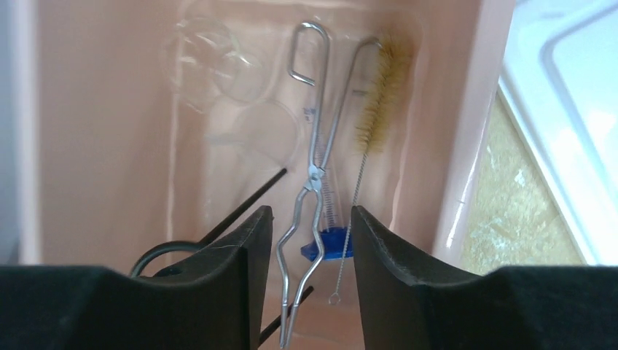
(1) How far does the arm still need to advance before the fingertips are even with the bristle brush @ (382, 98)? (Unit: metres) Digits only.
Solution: 0.123
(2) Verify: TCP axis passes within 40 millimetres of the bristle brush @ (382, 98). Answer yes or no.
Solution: no
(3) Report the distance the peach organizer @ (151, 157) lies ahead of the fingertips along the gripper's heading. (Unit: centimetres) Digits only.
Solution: 8.0
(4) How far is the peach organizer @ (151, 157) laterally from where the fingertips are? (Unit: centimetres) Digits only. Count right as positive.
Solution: -12.1
